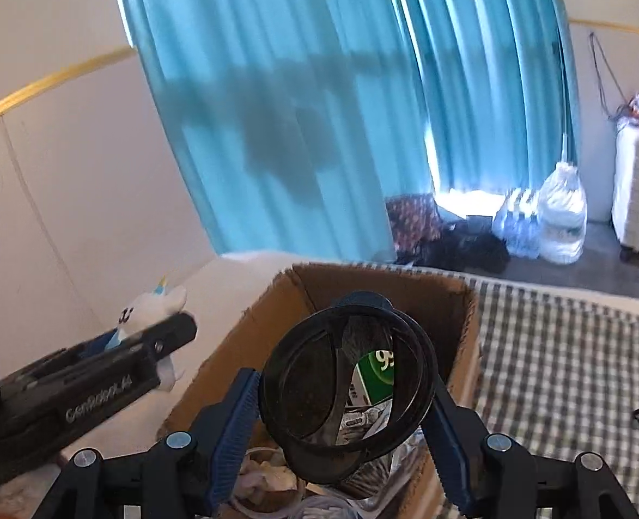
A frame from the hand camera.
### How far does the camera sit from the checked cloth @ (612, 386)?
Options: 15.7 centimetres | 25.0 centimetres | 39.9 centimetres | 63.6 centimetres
25.0 centimetres

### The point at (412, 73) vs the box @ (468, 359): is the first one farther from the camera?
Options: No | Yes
Yes

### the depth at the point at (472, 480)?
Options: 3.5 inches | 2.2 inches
2.2 inches

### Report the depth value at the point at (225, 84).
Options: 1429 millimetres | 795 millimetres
795 millimetres

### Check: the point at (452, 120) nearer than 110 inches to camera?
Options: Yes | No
Yes

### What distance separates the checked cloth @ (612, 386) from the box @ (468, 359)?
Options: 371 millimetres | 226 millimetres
226 millimetres

